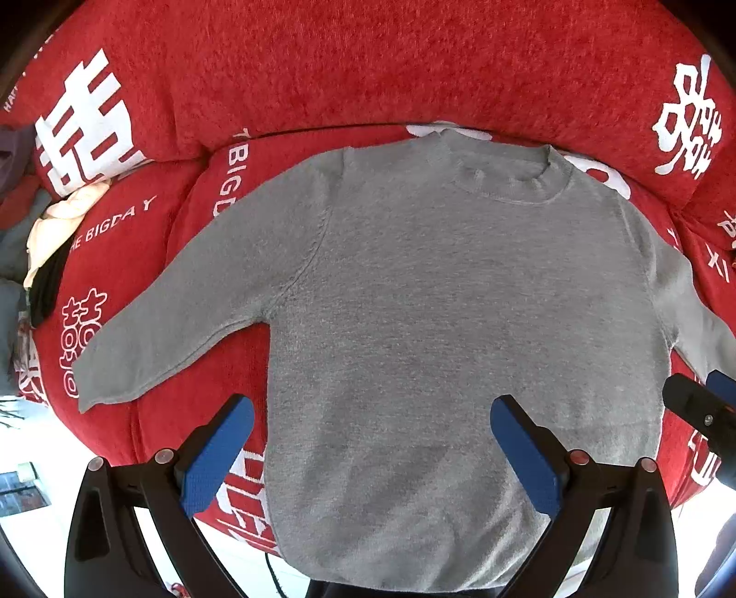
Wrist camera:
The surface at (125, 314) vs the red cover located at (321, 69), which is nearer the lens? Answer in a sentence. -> Of the surface at (125, 314) and the red cover located at (321, 69), nearest the camera position is the red cover located at (321, 69).
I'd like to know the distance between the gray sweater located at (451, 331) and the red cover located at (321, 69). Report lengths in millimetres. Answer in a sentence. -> A straight line from the gray sweater located at (451, 331) to the red cover located at (321, 69) would be 258 millimeters long.
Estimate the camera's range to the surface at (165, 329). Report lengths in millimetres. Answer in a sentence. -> The surface at (165, 329) has a depth from the camera of 247 millimeters.
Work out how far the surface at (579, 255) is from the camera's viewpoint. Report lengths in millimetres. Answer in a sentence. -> The camera sees the surface at (579, 255) at a depth of 212 millimeters.
